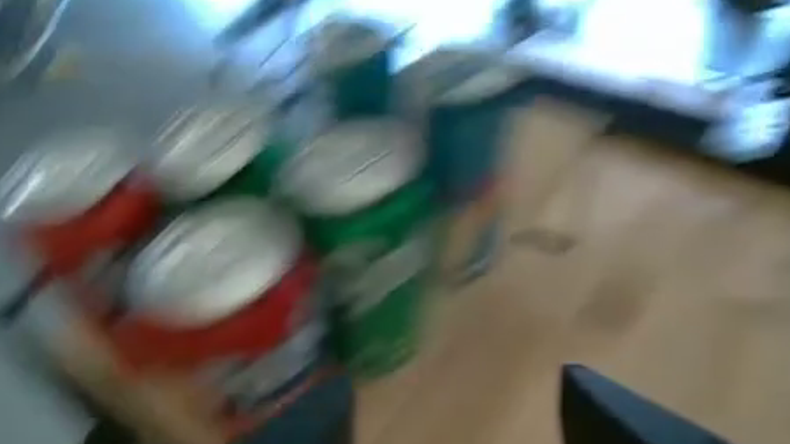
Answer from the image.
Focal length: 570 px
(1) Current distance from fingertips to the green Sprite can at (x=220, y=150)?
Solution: 187 millimetres.
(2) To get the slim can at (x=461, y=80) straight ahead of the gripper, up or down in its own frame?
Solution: Up.
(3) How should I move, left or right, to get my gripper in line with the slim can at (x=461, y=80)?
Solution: Right.
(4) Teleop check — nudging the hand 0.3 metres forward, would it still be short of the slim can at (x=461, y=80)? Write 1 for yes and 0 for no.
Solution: 0
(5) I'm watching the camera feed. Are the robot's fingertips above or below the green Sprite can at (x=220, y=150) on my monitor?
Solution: Below.
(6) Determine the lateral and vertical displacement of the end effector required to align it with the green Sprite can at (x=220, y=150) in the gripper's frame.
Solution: Left 90 millimetres, then up 27 millimetres.
